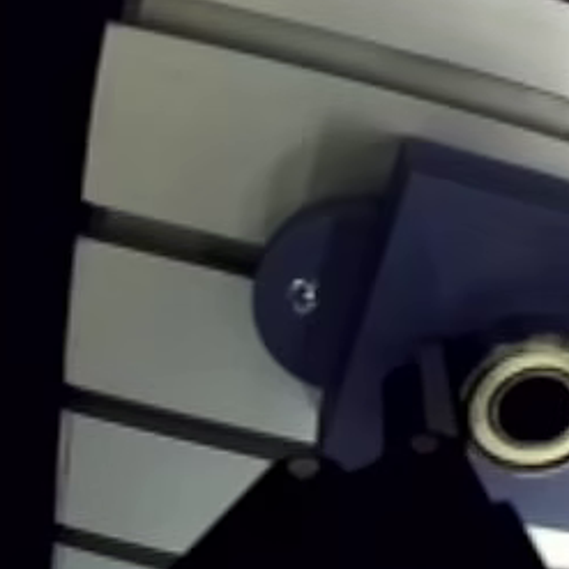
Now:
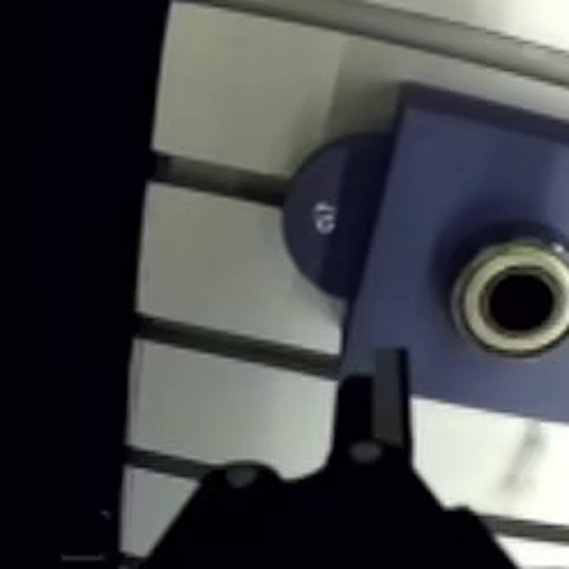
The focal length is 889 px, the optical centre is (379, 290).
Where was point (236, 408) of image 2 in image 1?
[186, 492]
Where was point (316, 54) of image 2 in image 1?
[294, 98]
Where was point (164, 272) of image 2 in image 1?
[100, 341]
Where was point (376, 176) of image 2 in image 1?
[364, 249]
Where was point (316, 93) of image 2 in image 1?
[294, 143]
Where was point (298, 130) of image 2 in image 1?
[270, 186]
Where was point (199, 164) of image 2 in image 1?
[144, 221]
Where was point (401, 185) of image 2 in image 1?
[397, 267]
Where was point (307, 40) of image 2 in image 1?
[286, 78]
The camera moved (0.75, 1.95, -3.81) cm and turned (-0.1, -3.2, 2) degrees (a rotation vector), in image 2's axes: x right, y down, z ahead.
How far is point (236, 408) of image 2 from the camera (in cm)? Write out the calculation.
Same point in image 1: (186, 492)
Lens distortion: too large to triangulate
Depth by eye ~ 26.6 cm
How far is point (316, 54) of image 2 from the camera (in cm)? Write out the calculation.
Same point in image 1: (294, 98)
Lens distortion: too large to triangulate
Depth by eye ~ 21.6 cm
